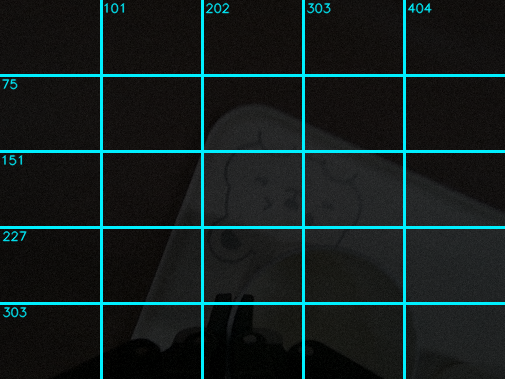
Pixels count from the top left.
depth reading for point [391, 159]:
25.0cm
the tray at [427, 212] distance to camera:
25.4cm
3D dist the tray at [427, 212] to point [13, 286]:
28.3cm
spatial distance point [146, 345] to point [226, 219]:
11.4cm
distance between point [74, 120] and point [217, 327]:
15.3cm
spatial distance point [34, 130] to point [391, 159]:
23.8cm
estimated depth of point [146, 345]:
11.3cm
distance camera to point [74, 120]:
20.6cm
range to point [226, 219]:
22.0cm
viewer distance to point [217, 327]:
13.1cm
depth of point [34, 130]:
20.1cm
